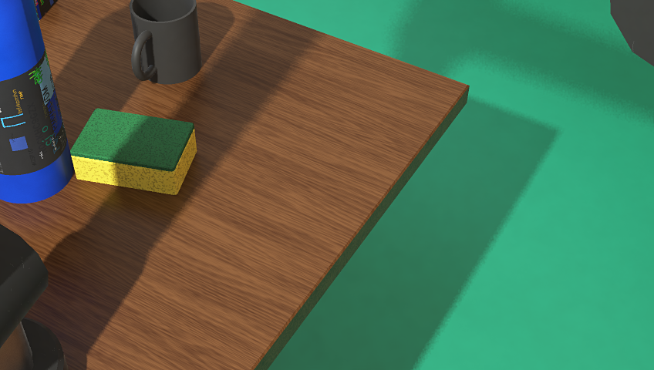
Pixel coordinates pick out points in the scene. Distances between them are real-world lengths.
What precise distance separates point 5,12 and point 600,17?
176.8 cm

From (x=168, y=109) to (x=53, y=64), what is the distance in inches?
6.51

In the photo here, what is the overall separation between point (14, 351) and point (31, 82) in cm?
26.0

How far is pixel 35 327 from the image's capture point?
2.529 feet

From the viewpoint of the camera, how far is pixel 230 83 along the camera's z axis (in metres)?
1.06

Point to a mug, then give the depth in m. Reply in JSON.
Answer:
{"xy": [165, 41], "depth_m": 1.017}

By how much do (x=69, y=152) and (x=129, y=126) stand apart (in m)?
0.07

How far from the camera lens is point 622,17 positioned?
1.155 ft

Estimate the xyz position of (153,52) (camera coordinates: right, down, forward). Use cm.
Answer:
(-19.6, -14.9, 103.0)

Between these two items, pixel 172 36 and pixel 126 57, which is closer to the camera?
pixel 172 36

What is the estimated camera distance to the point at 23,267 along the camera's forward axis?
67.4 cm

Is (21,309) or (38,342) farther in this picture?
(38,342)

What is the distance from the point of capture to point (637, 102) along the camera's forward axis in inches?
79.23

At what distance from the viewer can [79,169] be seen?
0.93 metres

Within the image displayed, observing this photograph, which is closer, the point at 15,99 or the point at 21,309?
the point at 21,309

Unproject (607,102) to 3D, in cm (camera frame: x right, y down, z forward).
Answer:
(61.8, -18.1, 201.0)

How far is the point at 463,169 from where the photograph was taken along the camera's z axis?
185.1 cm

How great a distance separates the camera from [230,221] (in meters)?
0.91
